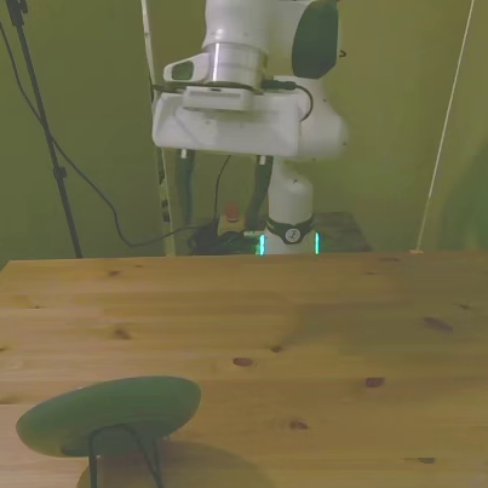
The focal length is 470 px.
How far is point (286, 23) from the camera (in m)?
0.632
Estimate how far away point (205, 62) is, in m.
0.585
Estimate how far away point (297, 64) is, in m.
0.656
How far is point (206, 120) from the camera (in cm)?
61.5
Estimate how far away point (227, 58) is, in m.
0.574
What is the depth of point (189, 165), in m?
0.635
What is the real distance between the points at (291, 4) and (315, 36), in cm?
6.1
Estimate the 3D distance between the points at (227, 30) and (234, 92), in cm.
7.0
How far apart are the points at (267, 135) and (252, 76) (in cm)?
7.1
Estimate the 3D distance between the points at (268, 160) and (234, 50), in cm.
13.6
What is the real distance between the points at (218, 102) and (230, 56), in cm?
5.7
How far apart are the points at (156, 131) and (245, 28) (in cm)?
16.7
